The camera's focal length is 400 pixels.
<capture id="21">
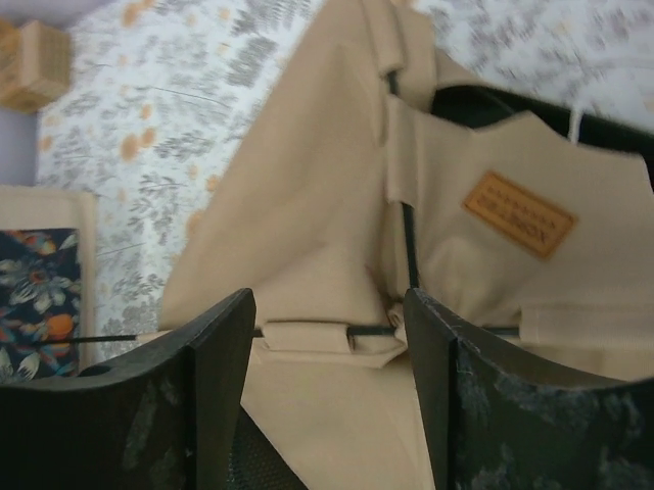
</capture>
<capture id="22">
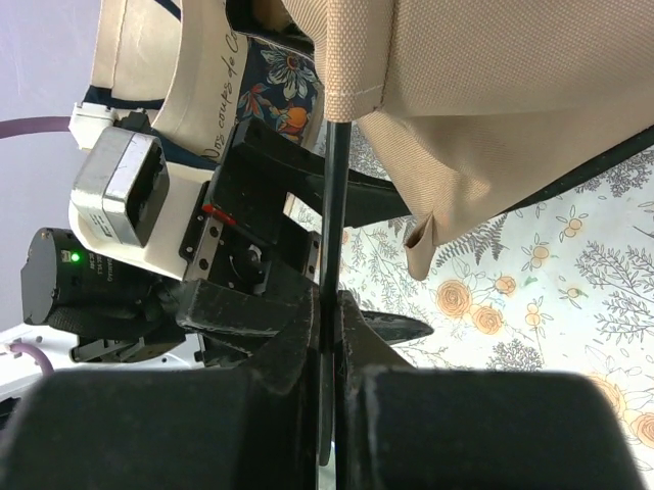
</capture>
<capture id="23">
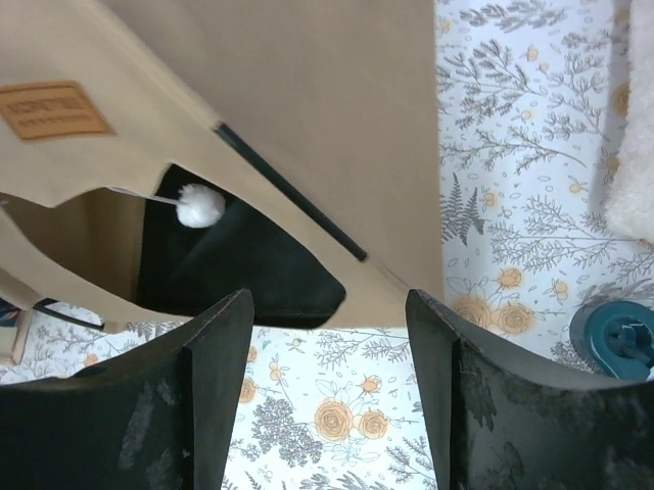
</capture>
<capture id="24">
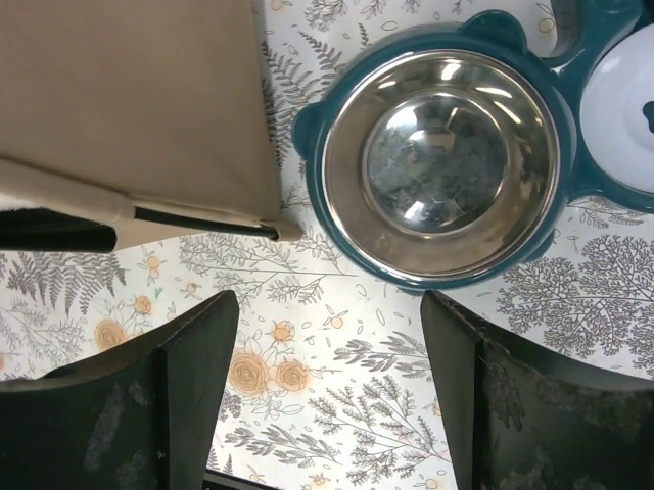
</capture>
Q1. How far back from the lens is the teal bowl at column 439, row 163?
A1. Approximately 8.8 inches

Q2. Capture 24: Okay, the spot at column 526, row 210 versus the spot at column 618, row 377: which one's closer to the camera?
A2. The spot at column 618, row 377

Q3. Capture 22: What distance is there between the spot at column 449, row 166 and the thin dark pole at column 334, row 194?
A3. Approximately 3.0 inches

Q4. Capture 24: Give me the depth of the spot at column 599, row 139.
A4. Approximately 8.5 inches

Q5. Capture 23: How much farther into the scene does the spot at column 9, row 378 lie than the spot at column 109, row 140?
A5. Approximately 12.6 inches

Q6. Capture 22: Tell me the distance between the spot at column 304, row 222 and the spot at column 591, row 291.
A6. Approximately 14.5 inches

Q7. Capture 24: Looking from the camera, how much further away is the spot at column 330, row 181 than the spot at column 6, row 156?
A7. Approximately 3.0 inches

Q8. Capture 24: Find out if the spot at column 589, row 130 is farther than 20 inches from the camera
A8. No

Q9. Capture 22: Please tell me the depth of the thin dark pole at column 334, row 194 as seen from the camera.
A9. Approximately 4.1 inches

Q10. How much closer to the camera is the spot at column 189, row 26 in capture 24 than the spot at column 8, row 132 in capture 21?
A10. 17.4 inches

